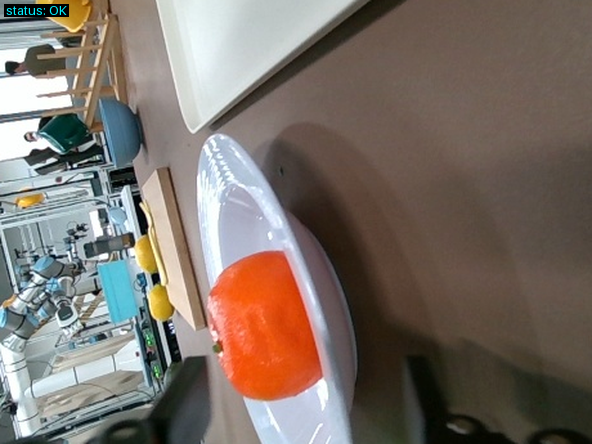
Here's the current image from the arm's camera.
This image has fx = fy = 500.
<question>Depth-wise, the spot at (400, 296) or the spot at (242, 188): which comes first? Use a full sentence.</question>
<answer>Between the spot at (400, 296) and the spot at (242, 188), the one that comes first in depth is the spot at (400, 296).</answer>
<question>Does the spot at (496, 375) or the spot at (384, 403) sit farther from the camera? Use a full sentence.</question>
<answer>Comparing the spot at (384, 403) and the spot at (496, 375), the more distant object is the spot at (384, 403).</answer>
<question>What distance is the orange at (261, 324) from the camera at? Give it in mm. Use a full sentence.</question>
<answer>The camera sees the orange at (261, 324) at a depth of 229 millimeters.</answer>
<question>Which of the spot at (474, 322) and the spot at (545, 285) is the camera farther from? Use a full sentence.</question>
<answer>Comparing how far the spot at (474, 322) and the spot at (545, 285) are from the camera, the farther is the spot at (474, 322).</answer>
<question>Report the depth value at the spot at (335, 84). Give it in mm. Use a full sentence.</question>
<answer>As far as I can tell, the spot at (335, 84) is 206 millimeters from the camera.</answer>
